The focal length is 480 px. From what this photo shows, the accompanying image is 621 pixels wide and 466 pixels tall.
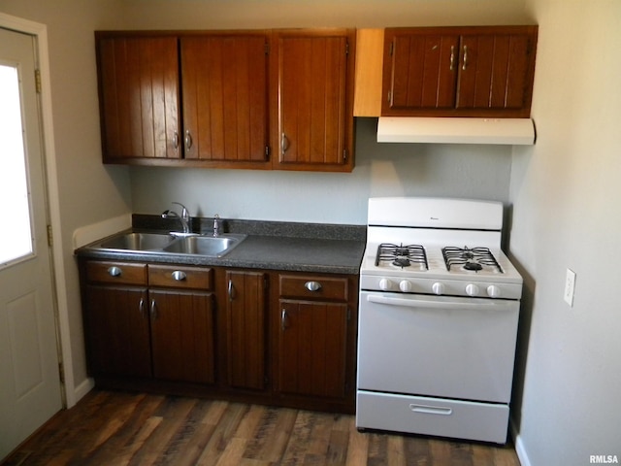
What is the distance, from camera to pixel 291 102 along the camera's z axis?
2.64 metres

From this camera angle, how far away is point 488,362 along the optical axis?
2354 millimetres

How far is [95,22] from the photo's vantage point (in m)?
2.78

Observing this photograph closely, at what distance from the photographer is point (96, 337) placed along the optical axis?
111 inches

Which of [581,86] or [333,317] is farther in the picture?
[333,317]

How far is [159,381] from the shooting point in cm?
283

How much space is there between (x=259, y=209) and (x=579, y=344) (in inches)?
79.4

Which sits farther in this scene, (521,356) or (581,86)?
(521,356)

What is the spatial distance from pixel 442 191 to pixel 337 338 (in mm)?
1114

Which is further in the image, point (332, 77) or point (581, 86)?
point (332, 77)

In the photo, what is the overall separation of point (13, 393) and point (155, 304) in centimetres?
78

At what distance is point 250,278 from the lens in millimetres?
2580

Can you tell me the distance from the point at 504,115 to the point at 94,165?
2329 millimetres

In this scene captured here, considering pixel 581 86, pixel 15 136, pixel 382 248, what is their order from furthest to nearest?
pixel 382 248 > pixel 15 136 > pixel 581 86

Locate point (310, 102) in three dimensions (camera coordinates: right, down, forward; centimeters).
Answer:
(0, -71, 262)

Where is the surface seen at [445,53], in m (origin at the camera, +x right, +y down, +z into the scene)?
(0.70, -0.92, 2.48)

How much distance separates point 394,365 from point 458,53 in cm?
162

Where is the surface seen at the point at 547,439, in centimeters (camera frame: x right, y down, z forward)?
(97, 84, 197)

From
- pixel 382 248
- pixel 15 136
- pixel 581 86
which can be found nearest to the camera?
pixel 581 86

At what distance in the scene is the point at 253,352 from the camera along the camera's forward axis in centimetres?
268

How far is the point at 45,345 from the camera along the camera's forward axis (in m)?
2.55

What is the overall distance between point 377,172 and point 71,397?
2.22 m

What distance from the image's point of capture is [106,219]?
3.02 metres
